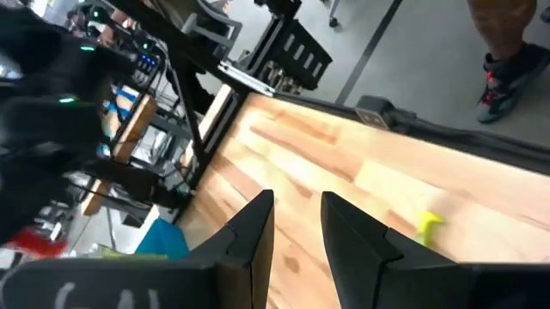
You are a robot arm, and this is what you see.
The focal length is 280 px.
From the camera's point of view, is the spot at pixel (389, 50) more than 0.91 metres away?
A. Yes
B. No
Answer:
A
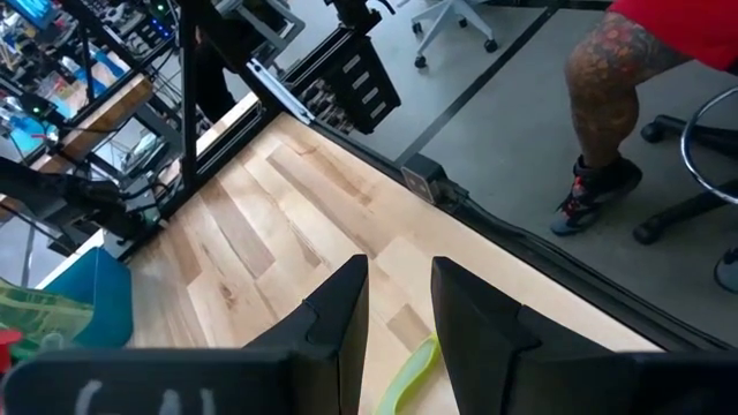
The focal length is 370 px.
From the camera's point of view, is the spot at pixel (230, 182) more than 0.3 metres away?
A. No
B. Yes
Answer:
B
